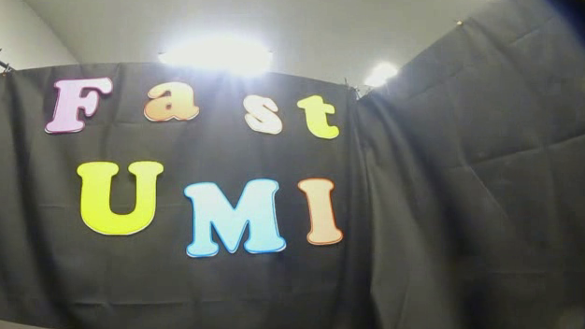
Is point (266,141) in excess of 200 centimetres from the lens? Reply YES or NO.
NO
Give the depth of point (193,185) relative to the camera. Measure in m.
1.102 metres
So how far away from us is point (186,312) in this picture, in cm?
86.4 centimetres
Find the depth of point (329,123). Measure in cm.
153.0 centimetres
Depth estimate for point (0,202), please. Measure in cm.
71.4 centimetres
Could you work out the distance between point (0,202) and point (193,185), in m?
0.753 metres
